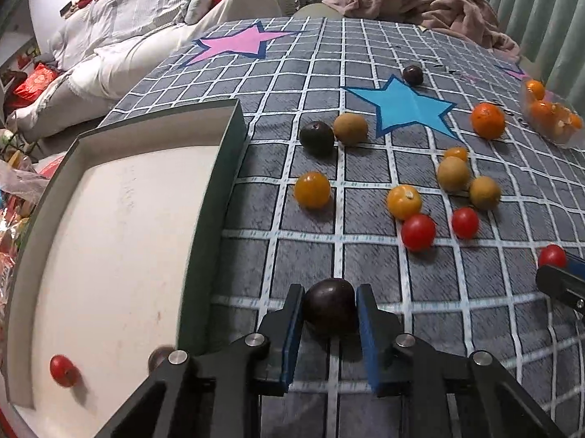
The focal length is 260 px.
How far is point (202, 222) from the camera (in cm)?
11.9
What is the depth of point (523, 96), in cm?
24.2
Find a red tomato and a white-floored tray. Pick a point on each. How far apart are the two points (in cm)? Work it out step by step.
Red tomato: at (418, 229), depth ≈ 13.9 cm
White-floored tray: at (120, 246), depth ≈ 13.7 cm
Difference in the image plane ≈ 20.2 cm
Depth difference = 13.9 - 13.7 = 0.2 cm
Distance = sqrt(difference in the image plane^2 + depth difference^2) = sqrt(20.2^2 + 0.2^2) = 20.2 cm
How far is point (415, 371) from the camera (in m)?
0.06
